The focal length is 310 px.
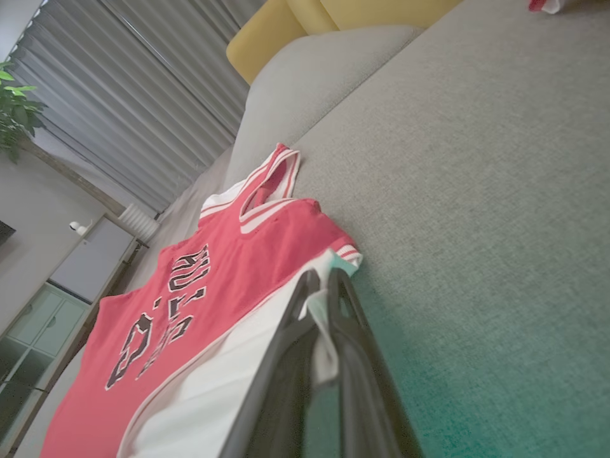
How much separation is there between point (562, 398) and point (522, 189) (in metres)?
0.093

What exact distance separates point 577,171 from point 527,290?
61 mm

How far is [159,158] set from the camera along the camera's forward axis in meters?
3.796

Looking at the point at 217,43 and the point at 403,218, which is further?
the point at 217,43

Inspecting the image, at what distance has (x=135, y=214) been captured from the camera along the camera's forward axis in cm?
330.7

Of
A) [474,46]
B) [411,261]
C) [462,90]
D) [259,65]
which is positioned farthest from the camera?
[259,65]

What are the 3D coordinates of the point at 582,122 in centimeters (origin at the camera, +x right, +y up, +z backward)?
(13.4, 5.2, -14.6)

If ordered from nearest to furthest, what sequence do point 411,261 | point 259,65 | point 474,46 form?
point 411,261
point 474,46
point 259,65

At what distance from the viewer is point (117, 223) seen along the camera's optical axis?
2973 millimetres

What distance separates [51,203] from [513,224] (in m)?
3.665

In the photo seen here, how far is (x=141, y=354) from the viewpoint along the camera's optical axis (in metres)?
0.288

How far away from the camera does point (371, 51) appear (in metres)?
0.630

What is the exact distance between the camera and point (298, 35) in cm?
248.7

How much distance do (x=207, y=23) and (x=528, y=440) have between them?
383.2cm

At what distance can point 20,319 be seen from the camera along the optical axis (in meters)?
1.837

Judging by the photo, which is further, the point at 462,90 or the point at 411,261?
the point at 462,90

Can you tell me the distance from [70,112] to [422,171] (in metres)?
4.323

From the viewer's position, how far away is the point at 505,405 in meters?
0.103

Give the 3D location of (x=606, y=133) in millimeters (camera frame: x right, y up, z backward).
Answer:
(136, 43, -134)

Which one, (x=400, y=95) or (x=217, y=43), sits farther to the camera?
(x=217, y=43)

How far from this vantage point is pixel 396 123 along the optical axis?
258 millimetres

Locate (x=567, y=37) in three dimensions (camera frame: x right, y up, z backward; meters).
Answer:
(0.164, 0.120, -0.190)

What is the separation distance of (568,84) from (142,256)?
329.0 centimetres
